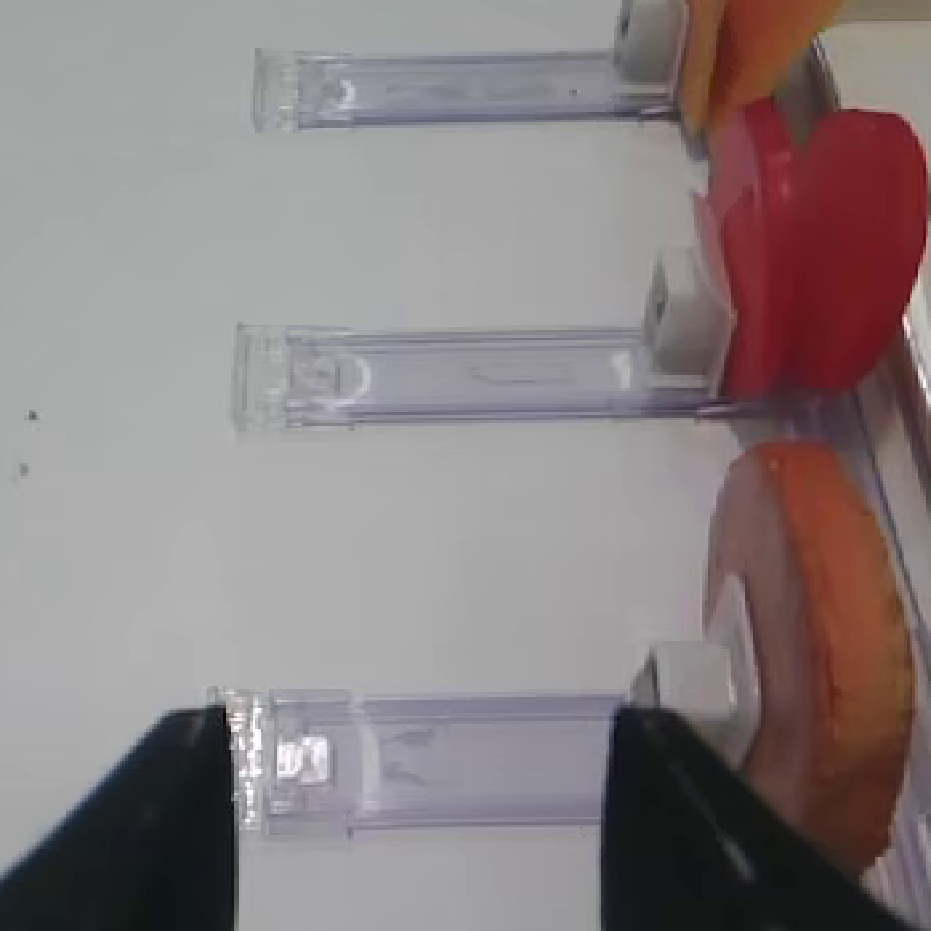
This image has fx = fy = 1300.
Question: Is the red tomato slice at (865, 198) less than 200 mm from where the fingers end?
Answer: No.

